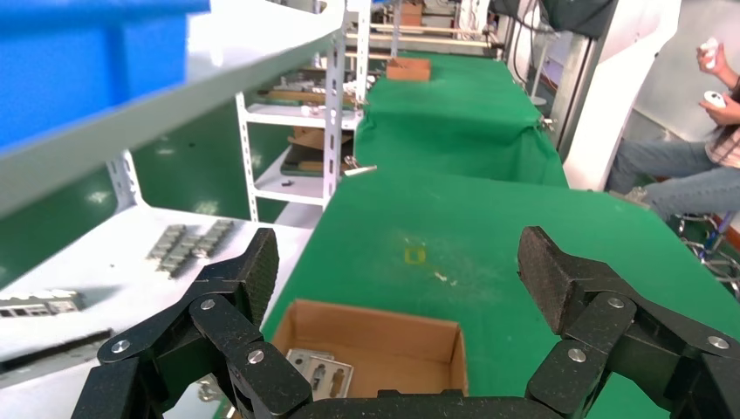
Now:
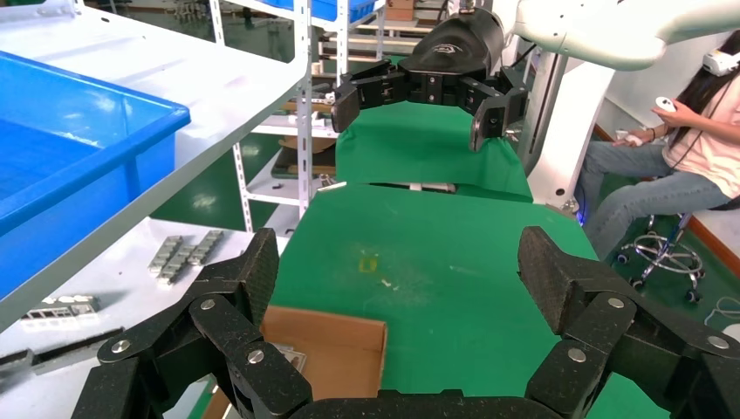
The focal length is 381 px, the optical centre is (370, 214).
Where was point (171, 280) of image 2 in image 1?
[172, 274]
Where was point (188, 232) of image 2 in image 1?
[192, 221]
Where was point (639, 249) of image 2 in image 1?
hidden
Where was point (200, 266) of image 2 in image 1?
[205, 260]
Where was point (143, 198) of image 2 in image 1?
[134, 108]
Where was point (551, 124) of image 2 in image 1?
[581, 120]
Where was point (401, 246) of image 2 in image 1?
[452, 234]
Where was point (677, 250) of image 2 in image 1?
[716, 258]
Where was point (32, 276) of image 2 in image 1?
out of view
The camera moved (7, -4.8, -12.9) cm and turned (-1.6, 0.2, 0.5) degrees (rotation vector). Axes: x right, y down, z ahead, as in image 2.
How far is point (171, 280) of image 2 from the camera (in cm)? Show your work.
Same point in image 1: (172, 274)
Lens distortion: small
Corrected for the turn = (172, 274) rotated by (1.6, -0.2, -0.5) degrees = (172, 265)
Shift in y = 265 - 280 = -15 px
Pixels from centre = 265 - 214 = 51 px
Depth = (focal length × move down - pixels from centre × move ahead) / shift = (381 × (-4.8) - 51 × (-12.9)) / (-15) = (-1828.8 - (-657.9)) / (-15) = -1170.9 / (-15) = 78.1 cm
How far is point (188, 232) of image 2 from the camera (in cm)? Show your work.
Same point in image 1: (192, 221)
Lens distortion: small
Corrected for the turn = (192, 221) rotated by (1.6, -0.2, -0.5) degrees = (190, 212)
Shift in y = 212 - 232 = -20 px
Pixels from centre = 212 - 214 = -2 px
Depth = (focal length × move down - pixels from centre × move ahead) / shift = (381 × (-4.8) - (-2) × (-12.9)) / (-20) = (-1828.8 - 25.8) / (-20) = -1854.6 / (-20) = 92.7 cm
